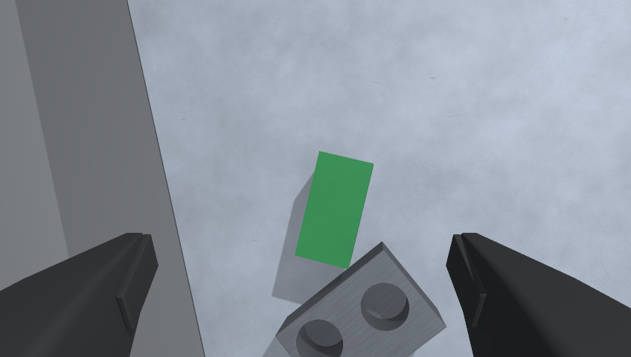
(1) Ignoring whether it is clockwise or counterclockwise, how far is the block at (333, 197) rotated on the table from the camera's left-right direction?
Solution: 77°
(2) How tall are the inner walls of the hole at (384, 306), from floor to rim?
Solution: 3 cm
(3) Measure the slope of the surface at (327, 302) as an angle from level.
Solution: 0°
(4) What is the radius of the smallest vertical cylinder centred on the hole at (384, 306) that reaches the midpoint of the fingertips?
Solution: 7 cm
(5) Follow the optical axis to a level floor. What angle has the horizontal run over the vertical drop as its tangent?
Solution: 7°
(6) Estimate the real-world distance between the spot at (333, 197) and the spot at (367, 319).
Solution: 9 cm
